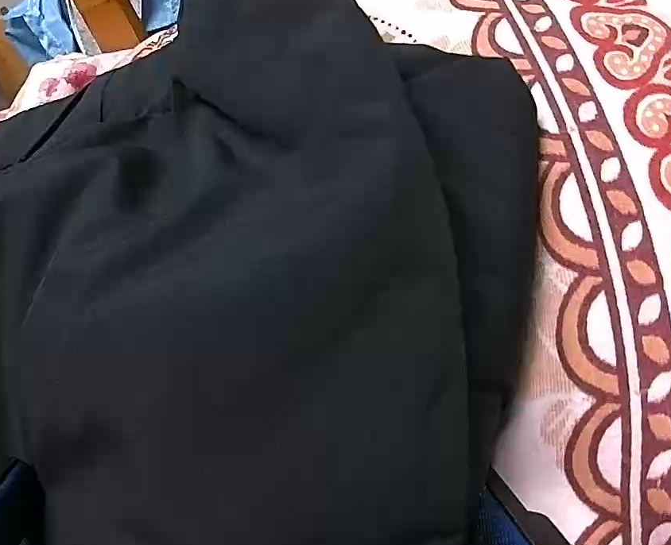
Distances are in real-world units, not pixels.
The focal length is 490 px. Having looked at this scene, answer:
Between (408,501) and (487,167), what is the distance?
0.227 ft

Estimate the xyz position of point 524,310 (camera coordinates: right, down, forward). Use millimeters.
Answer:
(38, 7, 91)

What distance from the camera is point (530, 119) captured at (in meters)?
0.10

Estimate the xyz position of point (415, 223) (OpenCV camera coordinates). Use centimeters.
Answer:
(1.5, -0.9, 9.1)

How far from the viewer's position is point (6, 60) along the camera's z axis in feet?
2.59

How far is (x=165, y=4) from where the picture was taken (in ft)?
2.32

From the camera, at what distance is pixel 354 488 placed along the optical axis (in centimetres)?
7.3

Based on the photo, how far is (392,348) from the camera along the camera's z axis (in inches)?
3.25

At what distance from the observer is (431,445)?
0.251ft

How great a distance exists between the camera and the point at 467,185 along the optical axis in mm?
100

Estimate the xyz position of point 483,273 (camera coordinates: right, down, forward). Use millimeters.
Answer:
(29, 0, 92)

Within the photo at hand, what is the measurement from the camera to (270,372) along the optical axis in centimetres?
8.0

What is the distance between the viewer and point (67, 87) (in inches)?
12.24
